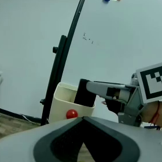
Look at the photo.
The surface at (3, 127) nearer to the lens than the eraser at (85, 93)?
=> Nope.
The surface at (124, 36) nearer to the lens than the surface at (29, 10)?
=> Yep.
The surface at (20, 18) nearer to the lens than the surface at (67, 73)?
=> Nope.
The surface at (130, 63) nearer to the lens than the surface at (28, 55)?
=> Yep.
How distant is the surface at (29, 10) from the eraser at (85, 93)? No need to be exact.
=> About 1449 mm.
